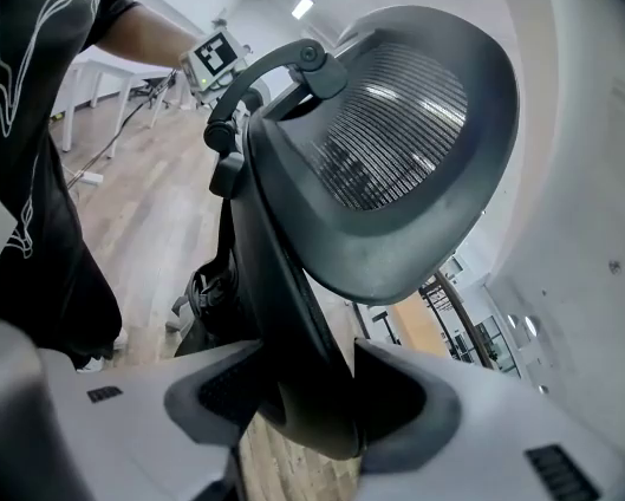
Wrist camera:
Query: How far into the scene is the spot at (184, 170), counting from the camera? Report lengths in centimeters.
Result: 145.8
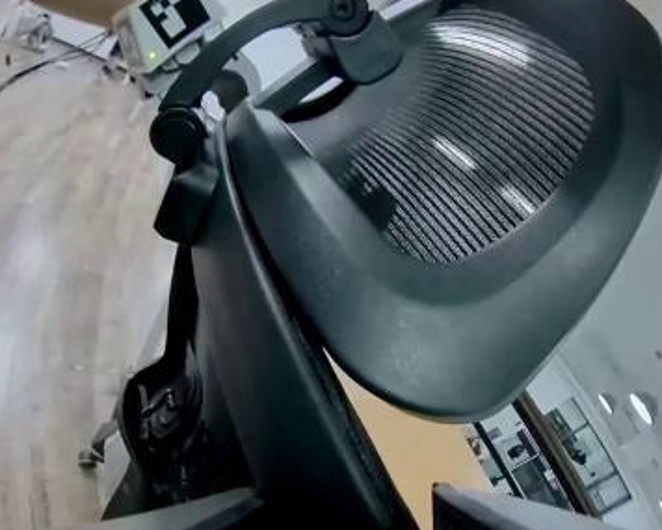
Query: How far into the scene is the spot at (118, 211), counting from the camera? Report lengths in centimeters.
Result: 164.9
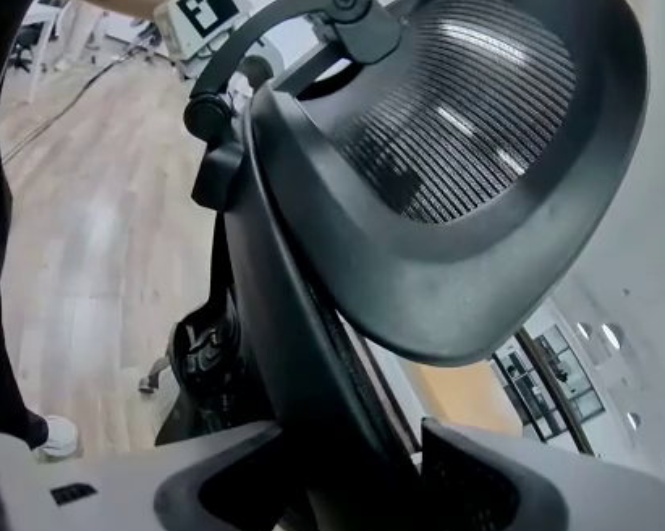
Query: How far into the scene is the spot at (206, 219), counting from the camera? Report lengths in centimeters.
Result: 165.3
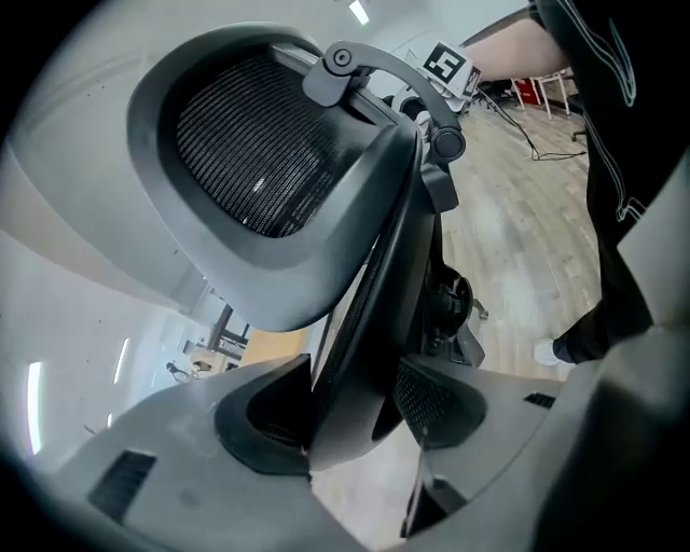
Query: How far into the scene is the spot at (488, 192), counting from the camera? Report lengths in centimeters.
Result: 109.2
